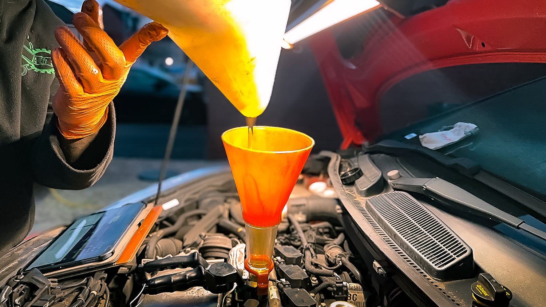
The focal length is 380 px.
depth of the black plastic trim piece at column 368, row 177
Use cm.
Answer: Depth: 89.1 cm.
In this image, which is closer: the black rubber hose at column 308, row 251 or the dark work jacket sleeve at column 57, row 160?
Answer: The dark work jacket sleeve is nearer.
Estimate depth: the orange plastic funnel at column 264, row 184. Use cm.
Answer: The camera is 55.8 cm from the orange plastic funnel at column 264, row 184.
Is it the case that pixel column 249, row 72 lies farther from the camera than pixel column 29, row 16?
Answer: No
How far does the orange plastic funnel at column 264, row 184 sit from pixel column 249, row 72? Use cm.
Answer: Around 16.8 cm, point to point.
